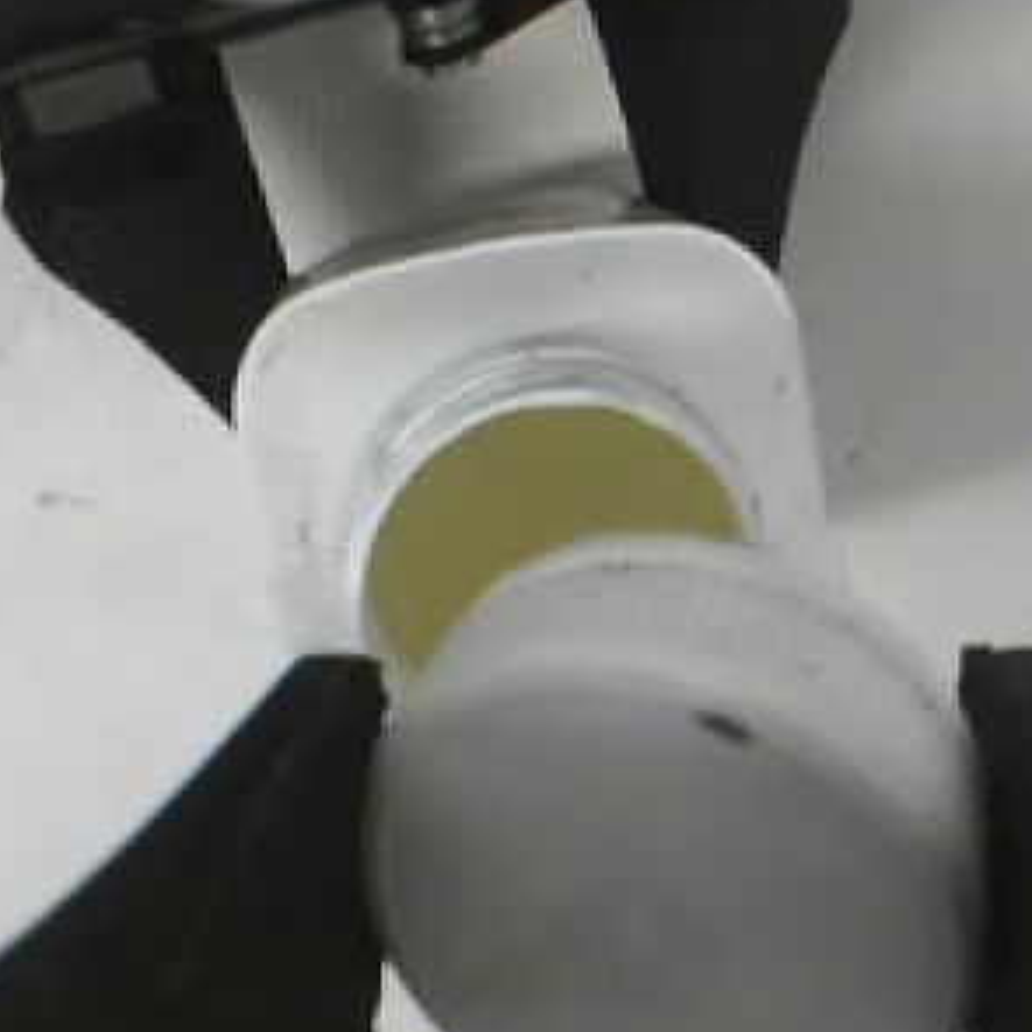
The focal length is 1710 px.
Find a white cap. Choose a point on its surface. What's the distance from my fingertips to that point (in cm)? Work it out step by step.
Where the fingertips would meet: pixel (676, 782), depth ~ 12.1 cm
White cap: pixel (673, 834), depth ~ 10.2 cm
Ahead = object depth - fingertip depth = 10.2 - 12.1 = -1.9 cm
Right of the fingertips ~ 0.0 cm
Down from the fingertips ~ -0.1 cm
Total distance = sqrt(ahead**2 + right**2 + down**2) = sqrt((-1.9)**2 + 0.0**2 + (-0.1)**2) = 1.9 cm
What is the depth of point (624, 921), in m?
0.104
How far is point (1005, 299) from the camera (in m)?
0.259
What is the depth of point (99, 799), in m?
0.265
